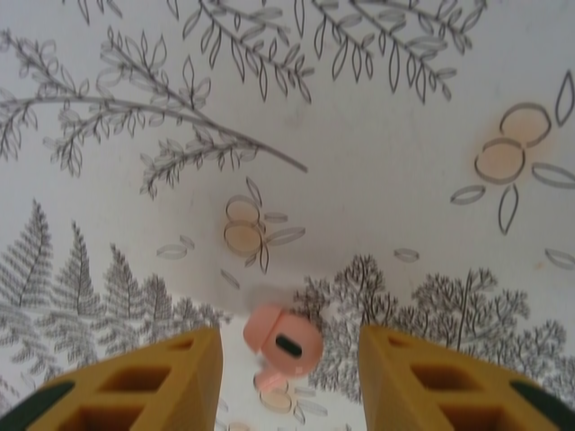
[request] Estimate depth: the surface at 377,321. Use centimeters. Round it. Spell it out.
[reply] nine centimetres
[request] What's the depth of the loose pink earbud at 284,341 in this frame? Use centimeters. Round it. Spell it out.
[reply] nine centimetres
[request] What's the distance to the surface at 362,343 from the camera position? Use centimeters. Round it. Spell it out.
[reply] nine centimetres
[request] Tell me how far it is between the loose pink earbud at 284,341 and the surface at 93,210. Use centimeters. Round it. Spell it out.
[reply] six centimetres
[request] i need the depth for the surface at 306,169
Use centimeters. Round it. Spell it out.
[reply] eight centimetres
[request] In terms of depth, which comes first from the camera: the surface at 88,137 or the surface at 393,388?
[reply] the surface at 393,388
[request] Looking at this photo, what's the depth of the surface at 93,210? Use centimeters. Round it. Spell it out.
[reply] ten centimetres
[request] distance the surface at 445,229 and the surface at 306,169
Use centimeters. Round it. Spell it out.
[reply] three centimetres
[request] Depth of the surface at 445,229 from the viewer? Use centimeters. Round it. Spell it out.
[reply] eight centimetres
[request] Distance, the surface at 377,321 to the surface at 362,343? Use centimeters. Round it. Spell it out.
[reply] one centimetre
